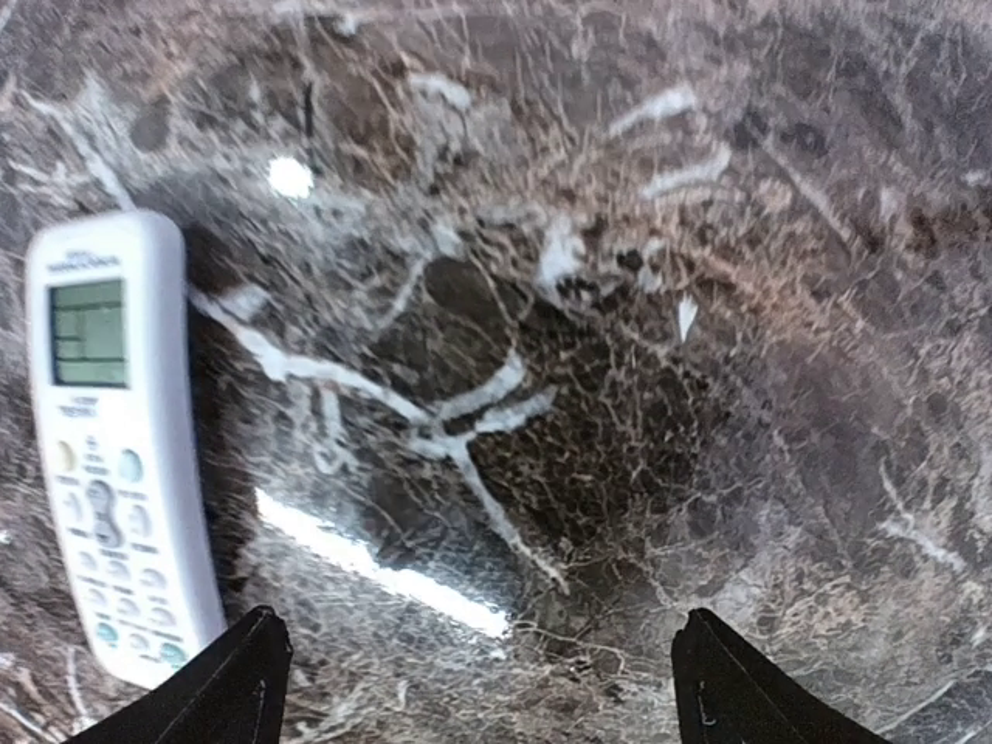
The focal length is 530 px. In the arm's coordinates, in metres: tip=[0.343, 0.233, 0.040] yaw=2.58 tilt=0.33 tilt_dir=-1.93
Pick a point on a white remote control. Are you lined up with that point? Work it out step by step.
White remote control: at (104, 290)
Going straight down, the gripper lands at: (492, 573)
Gap right in the image ≈ -0.087 m
Gap up in the image ≈ 0.069 m
Image right, in the arm's axes = (cos(yaw), sin(yaw)) = (cos(2.58), sin(2.58)) = (-0.846, 0.533)
Image up, in the arm's axes = (-sin(yaw), cos(yaw)) = (-0.533, -0.846)
Move = gap right * image right + gap up * image up = -0.087 * (-0.846, 0.533) + 0.069 * (-0.533, -0.846) = (0.037, -0.105) m
New position = tip + move = (0.343, 0.233) + (0.037, -0.105) = (0.380, 0.128) m
Distance to move = sqrt(0.037^2 + (-0.105)^2) = 0.111 m
Lined up (within 0.02 m)? 0.111 >= 0.02, so no
